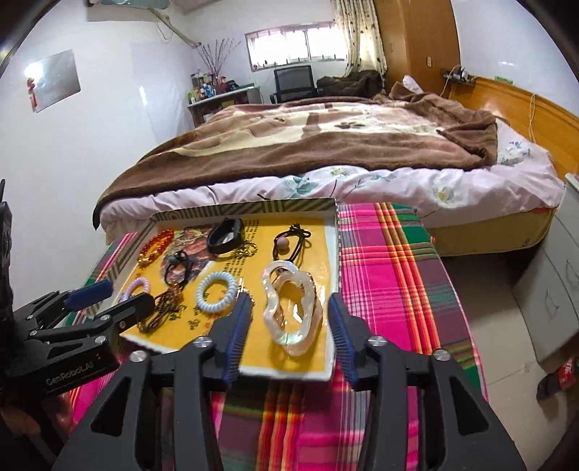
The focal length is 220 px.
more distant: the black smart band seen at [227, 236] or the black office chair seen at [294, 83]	The black office chair.
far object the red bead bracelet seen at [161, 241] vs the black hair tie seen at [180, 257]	The red bead bracelet.
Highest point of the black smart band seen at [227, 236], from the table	2.3cm.
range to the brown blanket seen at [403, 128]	80.5cm.
